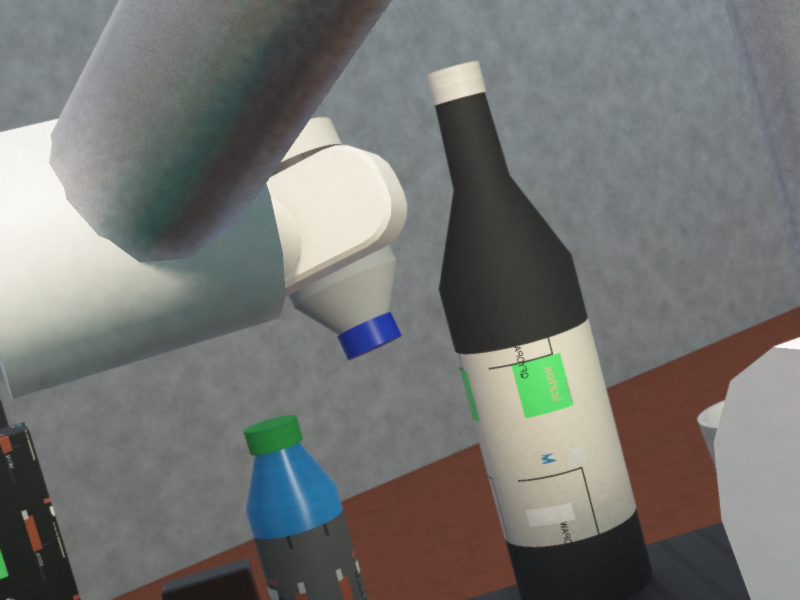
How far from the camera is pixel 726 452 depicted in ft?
0.840

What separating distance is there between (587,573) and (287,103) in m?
0.412

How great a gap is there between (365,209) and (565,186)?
3550mm

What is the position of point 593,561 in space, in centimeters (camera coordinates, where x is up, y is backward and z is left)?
(-14.0, -67.1, -10.4)

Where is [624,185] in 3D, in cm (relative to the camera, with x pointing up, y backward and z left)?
(38.0, -414.8, -74.5)

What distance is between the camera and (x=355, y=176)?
1.722 ft

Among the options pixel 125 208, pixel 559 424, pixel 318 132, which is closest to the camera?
pixel 125 208

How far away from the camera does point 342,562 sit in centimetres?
67.7

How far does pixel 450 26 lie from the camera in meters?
3.814

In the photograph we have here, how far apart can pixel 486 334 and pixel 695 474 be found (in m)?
2.367

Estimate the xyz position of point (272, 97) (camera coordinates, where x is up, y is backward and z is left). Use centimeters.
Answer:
(5.4, -33.3, 3.4)

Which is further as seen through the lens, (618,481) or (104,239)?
(618,481)

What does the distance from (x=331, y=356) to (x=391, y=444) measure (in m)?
0.322

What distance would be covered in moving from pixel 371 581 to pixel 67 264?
2.486 meters

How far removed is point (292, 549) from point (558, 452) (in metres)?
0.151

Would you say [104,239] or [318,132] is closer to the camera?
[104,239]

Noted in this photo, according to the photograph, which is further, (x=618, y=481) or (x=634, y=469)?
(x=634, y=469)

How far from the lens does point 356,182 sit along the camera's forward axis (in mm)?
525

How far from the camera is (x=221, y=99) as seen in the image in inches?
13.00

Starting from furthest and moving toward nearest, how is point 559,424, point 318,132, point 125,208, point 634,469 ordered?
point 634,469, point 559,424, point 318,132, point 125,208

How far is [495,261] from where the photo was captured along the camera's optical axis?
65.8 cm

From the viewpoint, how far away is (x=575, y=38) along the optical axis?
407.0 centimetres

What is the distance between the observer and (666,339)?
421.2 centimetres
